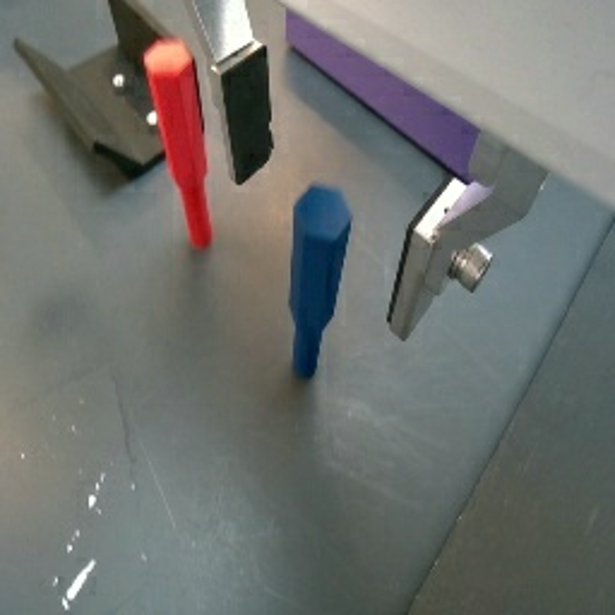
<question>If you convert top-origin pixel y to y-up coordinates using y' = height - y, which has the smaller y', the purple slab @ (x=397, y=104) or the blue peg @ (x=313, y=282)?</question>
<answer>The blue peg</answer>
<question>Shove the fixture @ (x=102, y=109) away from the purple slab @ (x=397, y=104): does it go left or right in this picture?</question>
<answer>Left</answer>
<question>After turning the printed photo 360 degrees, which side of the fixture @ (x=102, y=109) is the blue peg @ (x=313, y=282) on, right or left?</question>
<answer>Right</answer>
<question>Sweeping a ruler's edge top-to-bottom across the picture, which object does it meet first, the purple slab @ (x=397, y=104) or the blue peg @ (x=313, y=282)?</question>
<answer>The purple slab</answer>
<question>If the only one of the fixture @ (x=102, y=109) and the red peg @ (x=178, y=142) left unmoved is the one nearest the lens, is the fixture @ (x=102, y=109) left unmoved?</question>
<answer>No</answer>
